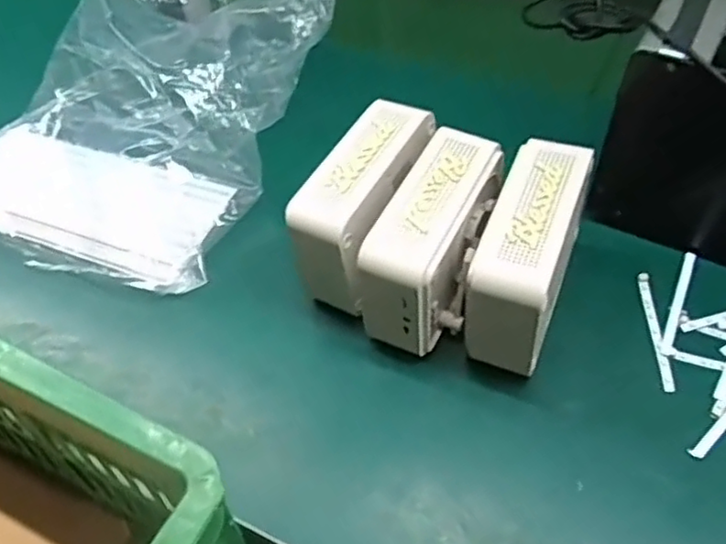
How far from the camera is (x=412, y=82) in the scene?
1.04 meters

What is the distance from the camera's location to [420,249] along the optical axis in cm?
37.4

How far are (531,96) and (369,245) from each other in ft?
1.85

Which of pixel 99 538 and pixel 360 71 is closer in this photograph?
pixel 99 538

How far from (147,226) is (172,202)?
28 millimetres

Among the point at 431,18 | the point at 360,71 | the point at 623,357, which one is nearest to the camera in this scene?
the point at 623,357

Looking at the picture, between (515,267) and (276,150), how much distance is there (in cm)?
90.7

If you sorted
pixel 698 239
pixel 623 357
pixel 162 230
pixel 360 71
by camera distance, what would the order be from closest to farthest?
1. pixel 623 357
2. pixel 698 239
3. pixel 162 230
4. pixel 360 71

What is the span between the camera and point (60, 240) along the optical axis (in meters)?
0.52

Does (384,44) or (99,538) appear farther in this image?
(384,44)

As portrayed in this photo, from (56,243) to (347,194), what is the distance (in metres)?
0.26

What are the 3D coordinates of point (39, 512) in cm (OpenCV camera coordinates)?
(-24.8, 18.5, 50.7)

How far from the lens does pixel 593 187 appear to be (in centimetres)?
48.2

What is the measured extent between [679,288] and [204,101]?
36.9cm

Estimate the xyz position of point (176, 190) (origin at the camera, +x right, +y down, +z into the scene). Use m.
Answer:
(-0.153, -0.066, 0.541)

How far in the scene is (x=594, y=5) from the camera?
0.44 metres

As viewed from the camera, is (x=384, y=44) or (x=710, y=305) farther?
(x=384, y=44)

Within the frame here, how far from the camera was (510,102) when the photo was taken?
0.90 metres

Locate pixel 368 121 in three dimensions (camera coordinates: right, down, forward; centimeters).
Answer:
(0.3, -10.1, 44.1)

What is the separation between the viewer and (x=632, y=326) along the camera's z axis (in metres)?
0.44

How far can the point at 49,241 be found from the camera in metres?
0.52

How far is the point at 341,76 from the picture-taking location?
1120 millimetres

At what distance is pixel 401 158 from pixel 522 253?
109 mm
